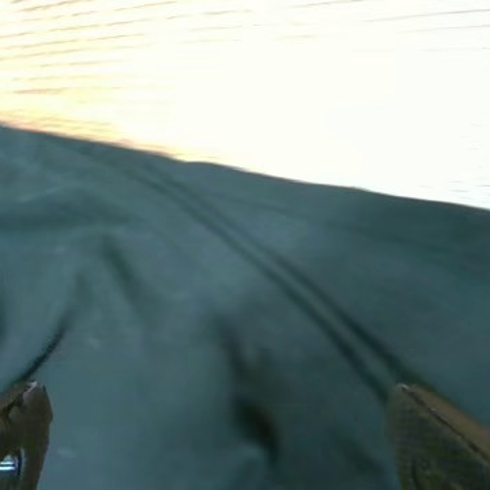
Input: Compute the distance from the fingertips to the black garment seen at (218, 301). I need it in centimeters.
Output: 9.8
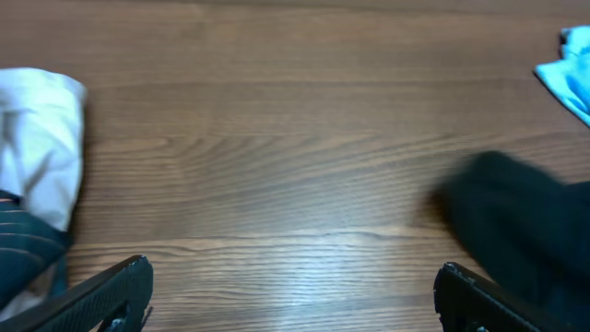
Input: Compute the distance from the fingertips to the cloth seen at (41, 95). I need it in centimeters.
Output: 34.3
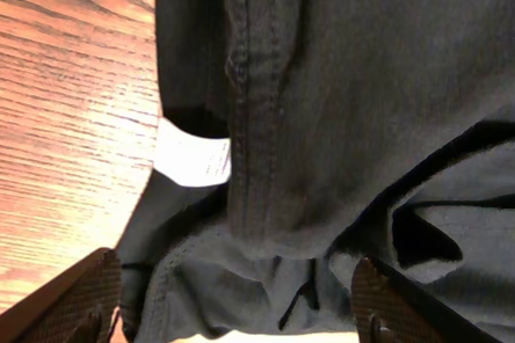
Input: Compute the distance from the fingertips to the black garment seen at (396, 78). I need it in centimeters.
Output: 7.9
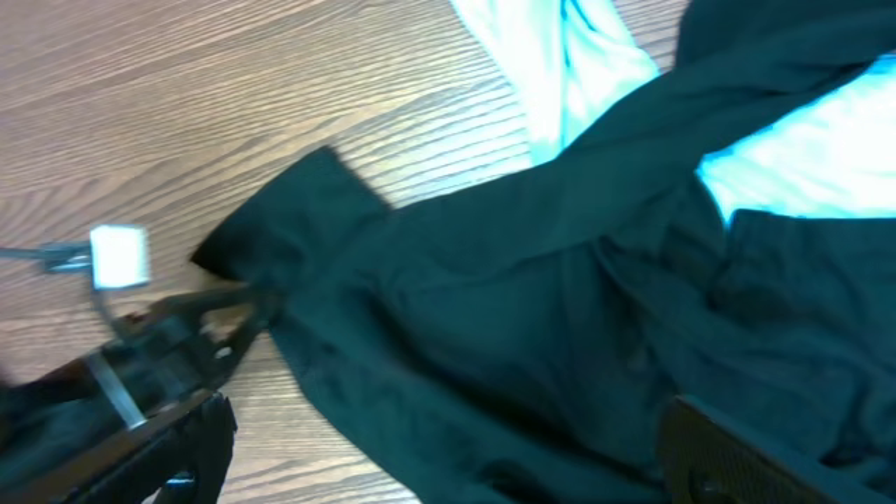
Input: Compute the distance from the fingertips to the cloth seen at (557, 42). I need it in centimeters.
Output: 31.7
